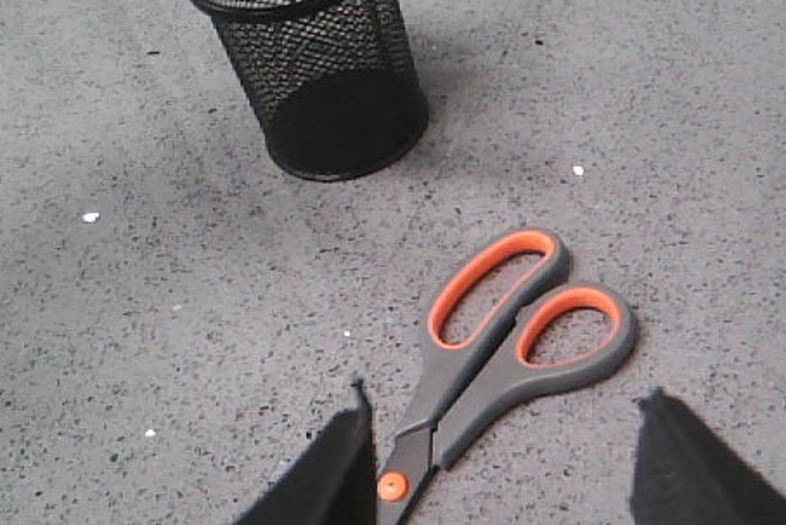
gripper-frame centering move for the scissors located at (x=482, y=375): left 0.8cm, down 8.7cm
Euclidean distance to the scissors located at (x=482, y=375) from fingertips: 19.6cm
